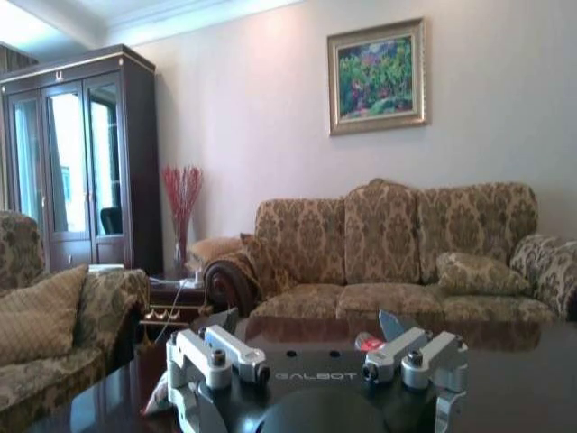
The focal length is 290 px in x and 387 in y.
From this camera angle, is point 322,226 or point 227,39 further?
point 227,39

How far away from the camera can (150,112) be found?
2.94 meters

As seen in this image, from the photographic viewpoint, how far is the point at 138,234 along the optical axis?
2.74 meters

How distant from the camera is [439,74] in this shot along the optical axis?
234.1 centimetres

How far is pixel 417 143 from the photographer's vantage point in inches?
94.17

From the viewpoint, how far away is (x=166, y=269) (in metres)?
3.04

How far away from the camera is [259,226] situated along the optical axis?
7.952 feet

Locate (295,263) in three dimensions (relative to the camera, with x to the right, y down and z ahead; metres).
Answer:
(0.033, 0.254, 2.304)

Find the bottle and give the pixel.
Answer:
[369, 341]

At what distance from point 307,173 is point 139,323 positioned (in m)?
1.61

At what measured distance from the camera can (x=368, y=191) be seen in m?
2.27

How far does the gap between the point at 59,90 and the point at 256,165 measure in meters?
2.02

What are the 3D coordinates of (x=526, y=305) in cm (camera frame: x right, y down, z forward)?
(118.1, 32.0, 145.9)

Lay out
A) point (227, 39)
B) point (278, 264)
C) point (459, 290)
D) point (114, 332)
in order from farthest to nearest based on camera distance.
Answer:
point (227, 39) > point (278, 264) > point (459, 290) > point (114, 332)

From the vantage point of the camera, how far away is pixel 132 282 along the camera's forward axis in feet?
4.96

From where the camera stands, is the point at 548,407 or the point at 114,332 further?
the point at 114,332

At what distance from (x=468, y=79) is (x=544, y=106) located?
21.04 inches

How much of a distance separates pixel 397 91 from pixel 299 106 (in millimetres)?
830
